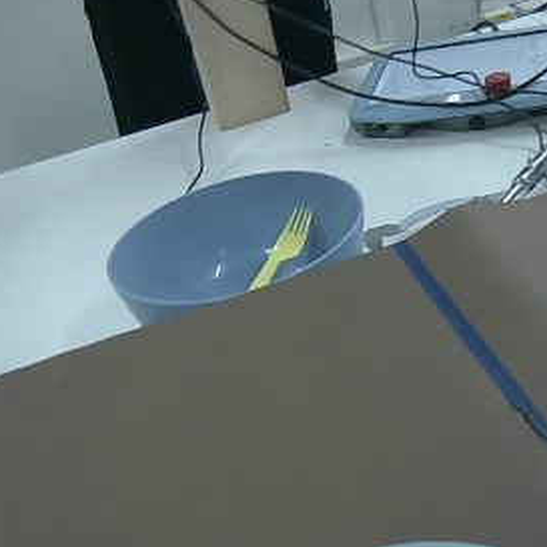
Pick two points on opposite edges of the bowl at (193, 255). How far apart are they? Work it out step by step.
Real span ≈ 19.7 cm
Edge pixels: (110, 278), (359, 195)
Span in pixels = √((359 − 110)² + (278 − 195)²) = 262 px
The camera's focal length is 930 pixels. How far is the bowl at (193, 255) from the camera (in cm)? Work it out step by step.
Depth = focal length × real span ÷ span in pixels = 930 × 19.7 ÷ 262 = 69.9 cm
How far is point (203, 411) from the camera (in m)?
0.51
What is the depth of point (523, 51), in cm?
107.9
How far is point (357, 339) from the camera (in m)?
0.54
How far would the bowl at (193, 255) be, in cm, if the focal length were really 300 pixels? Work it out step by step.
Depth = focal length × real span ÷ span in pixels = 300 × 19.7 ÷ 262 = 22.6 cm
